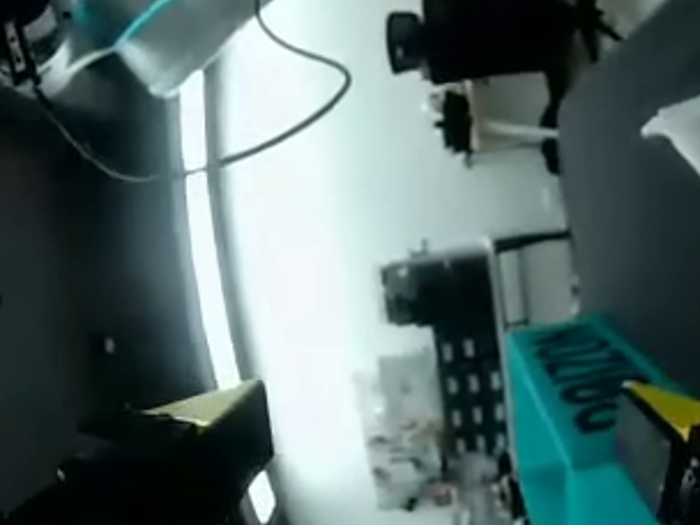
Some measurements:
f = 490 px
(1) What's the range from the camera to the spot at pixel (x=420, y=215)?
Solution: 308.0cm
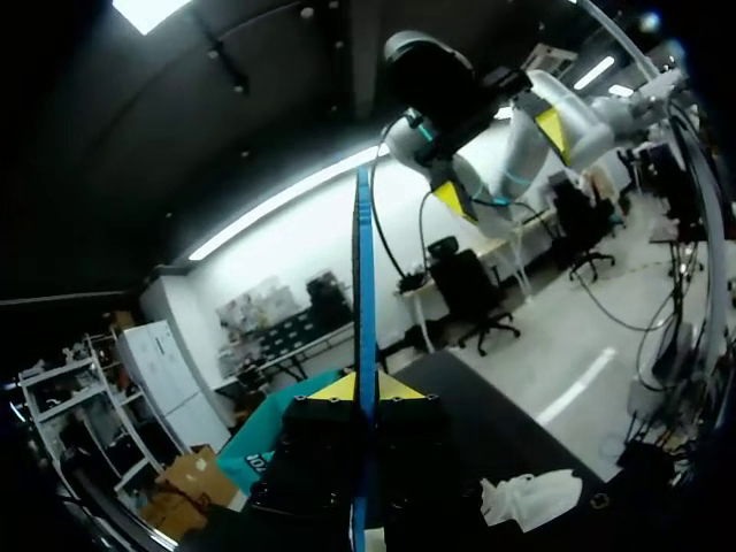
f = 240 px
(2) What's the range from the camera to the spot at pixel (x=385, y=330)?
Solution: 312.3cm
